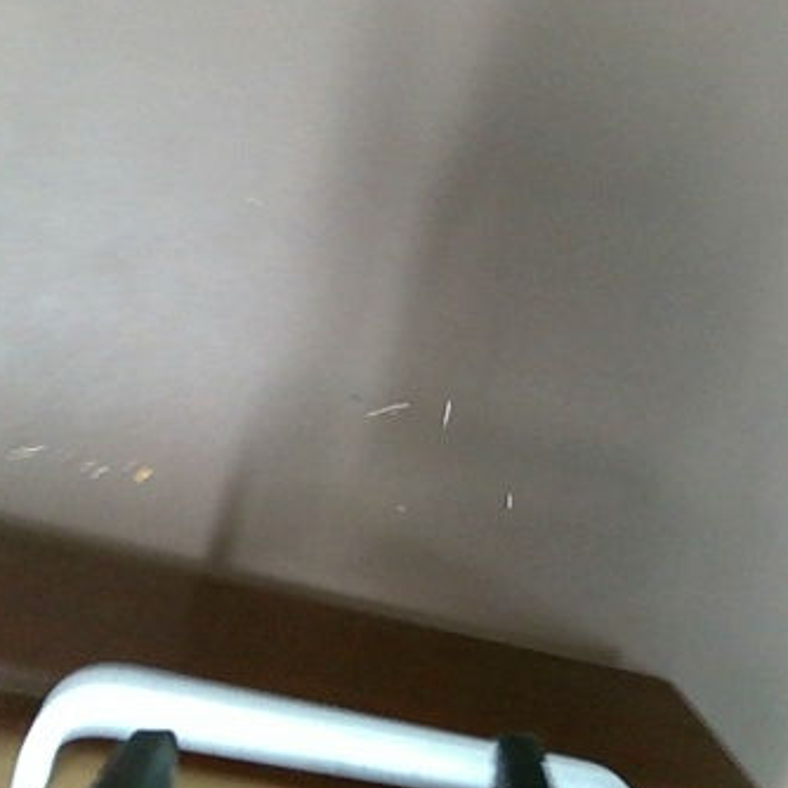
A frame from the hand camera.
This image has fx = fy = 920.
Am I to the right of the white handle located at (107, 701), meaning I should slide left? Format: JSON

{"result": true}

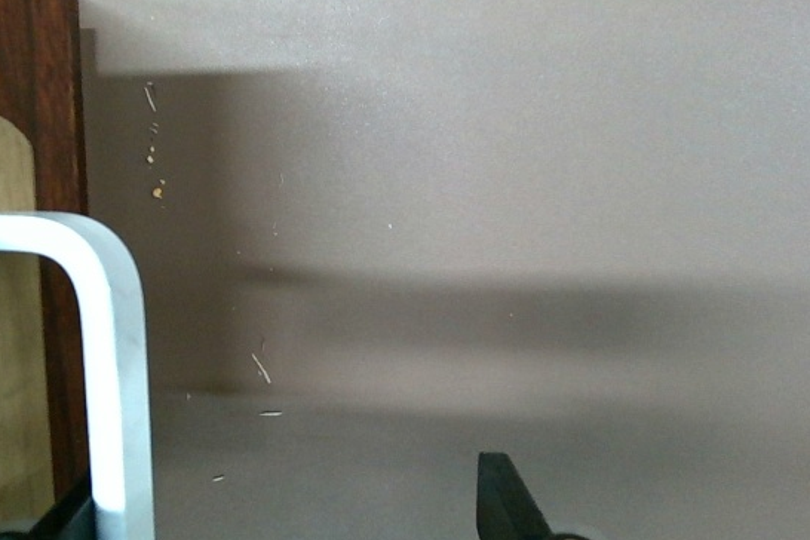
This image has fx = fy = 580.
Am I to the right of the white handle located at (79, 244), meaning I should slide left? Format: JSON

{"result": true}

